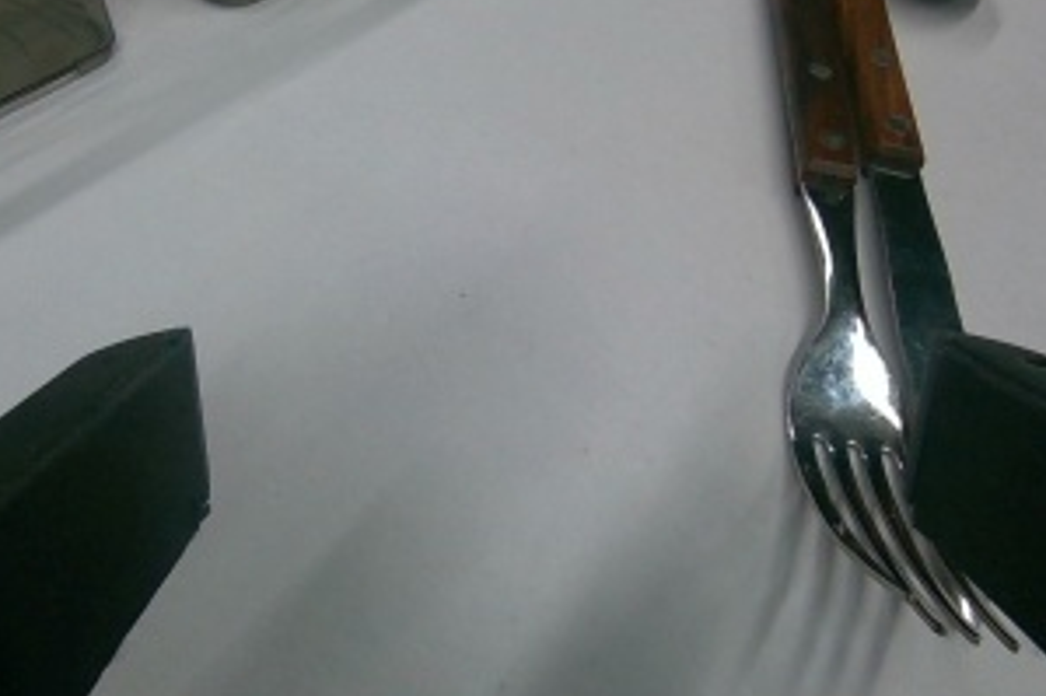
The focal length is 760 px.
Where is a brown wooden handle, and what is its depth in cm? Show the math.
Position in the image: (802, 1)
Endpoints: (780, 72), (839, 63)
Size in pixels = √((839 − 780)² + (72 − 63)²) = 60 px
Real size ≈ 1.6 cm
Depth = focal length × real size / size in pixels = 760 × 1.6 / 60 = 20.3 cm
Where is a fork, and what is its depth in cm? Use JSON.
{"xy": [844, 421], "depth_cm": 14.3}
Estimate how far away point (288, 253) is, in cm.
15.8
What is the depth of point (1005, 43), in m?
0.232
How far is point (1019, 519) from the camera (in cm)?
7.5
